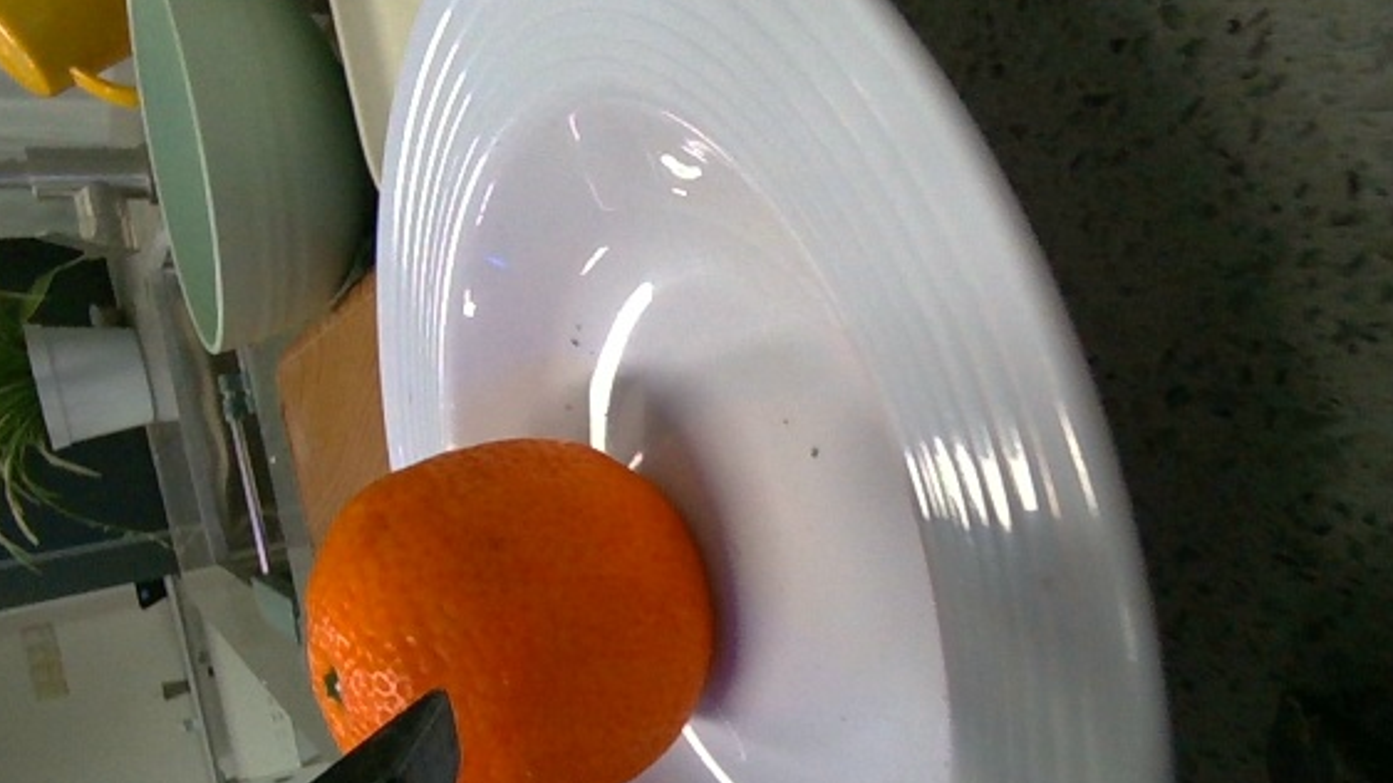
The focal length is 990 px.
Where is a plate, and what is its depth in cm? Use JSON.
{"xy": [702, 229], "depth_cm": 15.7}
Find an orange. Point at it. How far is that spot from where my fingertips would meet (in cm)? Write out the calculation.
Where the fingertips would meet: at (840, 717), depth ≈ 10.0 cm
Orange: at (521, 581), depth ≈ 15.6 cm
Forward = object depth - fingertip depth = 15.6 - 10.0 = 5.6 cm
Right of the fingertips ≈ -4.6 cm
Down from the fingertips ≈ -0.9 cm
Total distance = √(forward² + right² + down²) = √(5.6² + (-4.6)² + (-0.9)²) = 7.3 cm
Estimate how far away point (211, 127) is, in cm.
27.7
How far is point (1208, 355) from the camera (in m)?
0.10
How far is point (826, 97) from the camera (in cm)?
9.1
